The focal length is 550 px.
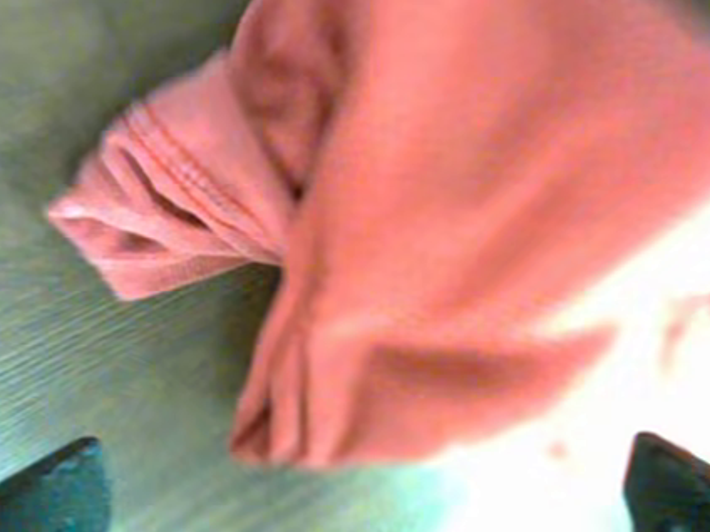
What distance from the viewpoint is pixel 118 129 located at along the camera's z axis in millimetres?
153

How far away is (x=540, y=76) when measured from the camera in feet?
0.527

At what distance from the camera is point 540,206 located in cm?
16.7

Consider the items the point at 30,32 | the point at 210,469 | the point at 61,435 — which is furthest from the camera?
the point at 210,469

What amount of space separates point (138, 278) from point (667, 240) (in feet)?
0.546

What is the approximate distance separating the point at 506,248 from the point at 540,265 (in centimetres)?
1.2

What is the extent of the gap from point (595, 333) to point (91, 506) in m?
0.157

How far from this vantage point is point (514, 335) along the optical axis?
17.7 centimetres

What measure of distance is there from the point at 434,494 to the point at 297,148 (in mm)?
170

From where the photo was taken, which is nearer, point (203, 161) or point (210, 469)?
point (203, 161)

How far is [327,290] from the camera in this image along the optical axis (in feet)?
0.544

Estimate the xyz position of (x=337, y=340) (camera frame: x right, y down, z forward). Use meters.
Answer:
(-0.005, 0.023, 0.172)

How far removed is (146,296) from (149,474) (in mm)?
65

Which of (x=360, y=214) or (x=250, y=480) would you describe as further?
(x=250, y=480)

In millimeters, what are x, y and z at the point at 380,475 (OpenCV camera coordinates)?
(11, 89, 230)

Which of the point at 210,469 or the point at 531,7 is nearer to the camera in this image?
the point at 531,7

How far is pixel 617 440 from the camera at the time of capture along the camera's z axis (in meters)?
0.285

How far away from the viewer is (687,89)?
0.164 metres

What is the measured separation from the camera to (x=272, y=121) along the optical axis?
16.4 cm

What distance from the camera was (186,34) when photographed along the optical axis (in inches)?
6.15

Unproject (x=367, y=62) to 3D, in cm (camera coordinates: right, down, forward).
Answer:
(0.4, -5.7, 15.4)

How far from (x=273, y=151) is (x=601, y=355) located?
0.131 metres

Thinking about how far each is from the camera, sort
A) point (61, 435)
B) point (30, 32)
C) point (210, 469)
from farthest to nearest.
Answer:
point (210, 469), point (61, 435), point (30, 32)
